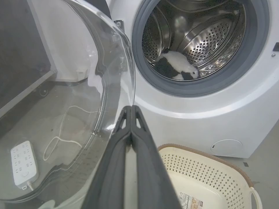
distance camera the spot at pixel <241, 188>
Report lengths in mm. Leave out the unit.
432
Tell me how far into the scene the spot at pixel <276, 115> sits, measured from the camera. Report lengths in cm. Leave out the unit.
45.0
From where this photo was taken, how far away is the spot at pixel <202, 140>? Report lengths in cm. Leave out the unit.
57.2
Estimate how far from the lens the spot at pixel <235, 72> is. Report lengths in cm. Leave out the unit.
40.7
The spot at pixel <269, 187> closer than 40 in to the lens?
Yes.
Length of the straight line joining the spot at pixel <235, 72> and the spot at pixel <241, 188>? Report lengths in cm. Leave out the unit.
34.6
